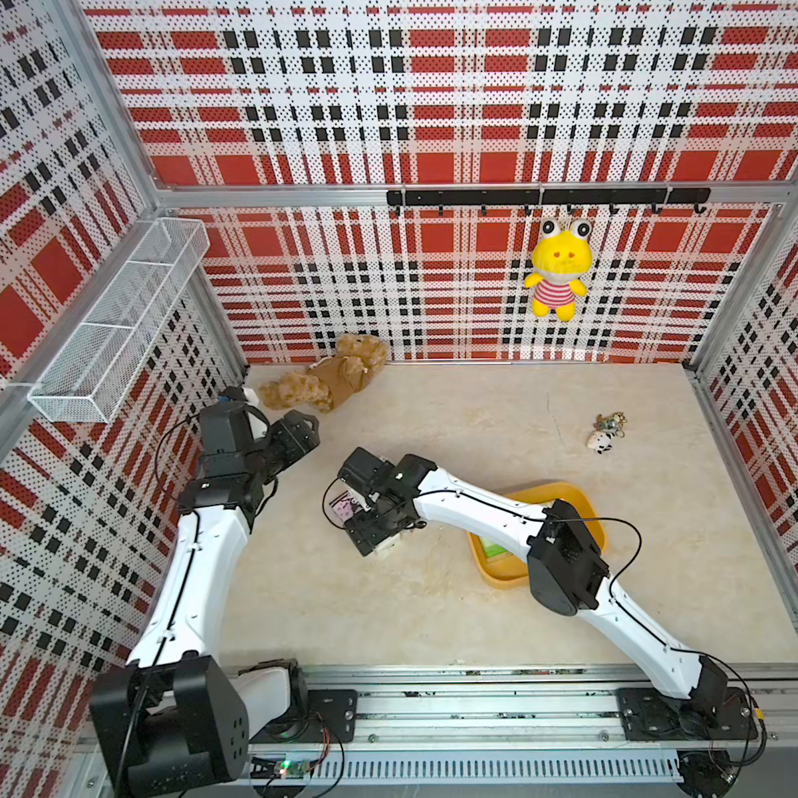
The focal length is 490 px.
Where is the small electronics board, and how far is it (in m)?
(286, 767), 0.703 m
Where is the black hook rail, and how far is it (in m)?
(439, 197), 0.896 m
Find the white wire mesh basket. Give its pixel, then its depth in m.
(83, 382), 0.693 m
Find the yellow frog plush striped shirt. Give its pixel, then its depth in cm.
(561, 255), 92.6 cm
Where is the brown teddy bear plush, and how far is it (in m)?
(324, 384), 1.074 m
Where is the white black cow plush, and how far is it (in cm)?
(601, 442), 106.3 cm
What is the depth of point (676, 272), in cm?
108.1
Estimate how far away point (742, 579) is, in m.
0.896
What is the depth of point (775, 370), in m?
1.008
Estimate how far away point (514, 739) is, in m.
0.741
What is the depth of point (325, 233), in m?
0.998
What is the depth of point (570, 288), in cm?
100.5
